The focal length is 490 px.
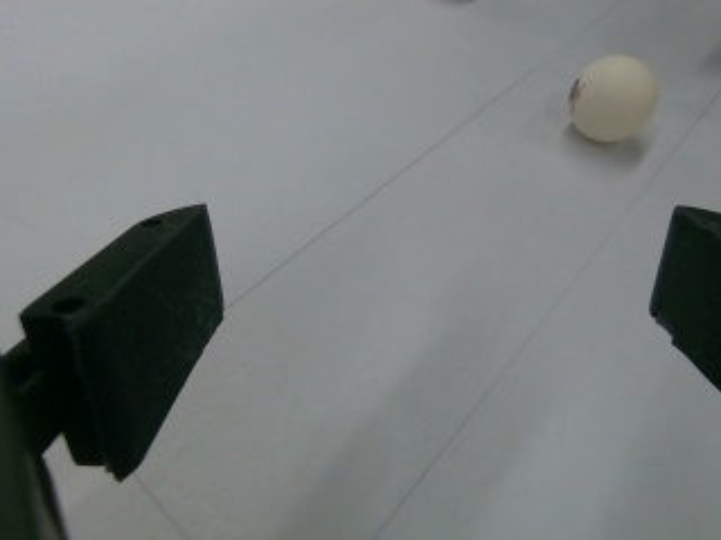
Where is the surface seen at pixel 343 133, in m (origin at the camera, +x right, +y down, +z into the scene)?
(-0.008, -0.067, 0.242)

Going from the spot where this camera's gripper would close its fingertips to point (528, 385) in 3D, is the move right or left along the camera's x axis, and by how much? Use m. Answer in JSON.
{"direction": "right", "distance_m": 0.041}

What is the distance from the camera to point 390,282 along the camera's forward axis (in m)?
0.185

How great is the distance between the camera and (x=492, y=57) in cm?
28.8

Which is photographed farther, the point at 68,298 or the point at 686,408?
the point at 686,408

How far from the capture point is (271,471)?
0.143 meters

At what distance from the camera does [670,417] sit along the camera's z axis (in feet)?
0.490

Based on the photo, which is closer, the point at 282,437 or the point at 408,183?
the point at 282,437

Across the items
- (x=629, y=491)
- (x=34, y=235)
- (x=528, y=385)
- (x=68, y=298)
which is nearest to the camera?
(x=68, y=298)

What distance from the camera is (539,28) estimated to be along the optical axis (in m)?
0.311

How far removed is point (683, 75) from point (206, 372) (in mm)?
309

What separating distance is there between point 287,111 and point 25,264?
0.133 meters

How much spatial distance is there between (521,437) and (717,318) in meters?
0.085

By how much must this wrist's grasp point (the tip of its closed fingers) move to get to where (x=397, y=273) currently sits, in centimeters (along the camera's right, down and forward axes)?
(0.0, 0.6, 8.1)

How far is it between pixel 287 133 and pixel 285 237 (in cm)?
6.8

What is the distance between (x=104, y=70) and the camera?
0.913ft

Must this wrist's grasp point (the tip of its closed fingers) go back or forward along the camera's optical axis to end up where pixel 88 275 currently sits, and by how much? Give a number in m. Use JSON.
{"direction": "back", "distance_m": 0.034}

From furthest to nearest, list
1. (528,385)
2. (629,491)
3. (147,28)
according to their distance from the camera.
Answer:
(147,28) > (528,385) > (629,491)

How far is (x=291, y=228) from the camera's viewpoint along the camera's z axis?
0.666ft

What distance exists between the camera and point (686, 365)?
0.160m

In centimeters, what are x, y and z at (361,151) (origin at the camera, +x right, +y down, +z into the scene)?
(0.1, -5.6, 23.4)

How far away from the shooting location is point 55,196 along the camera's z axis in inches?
8.52

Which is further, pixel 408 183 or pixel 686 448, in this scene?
pixel 408 183

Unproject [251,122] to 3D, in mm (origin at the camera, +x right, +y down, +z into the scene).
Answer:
(-54, -73, 248)

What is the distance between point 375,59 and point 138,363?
256mm

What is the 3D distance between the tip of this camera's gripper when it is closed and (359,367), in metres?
0.069

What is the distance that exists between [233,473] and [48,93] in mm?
229
